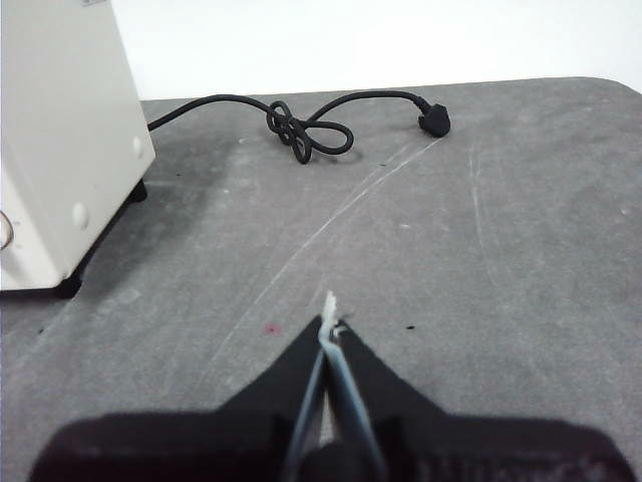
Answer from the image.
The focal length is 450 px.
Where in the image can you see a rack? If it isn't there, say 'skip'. skip
Locate the plug and estimate the distance from the camera (centimeters). If it isn't there, say 'skip'. (435, 122), 51.6 cm
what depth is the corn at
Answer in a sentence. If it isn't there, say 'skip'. skip
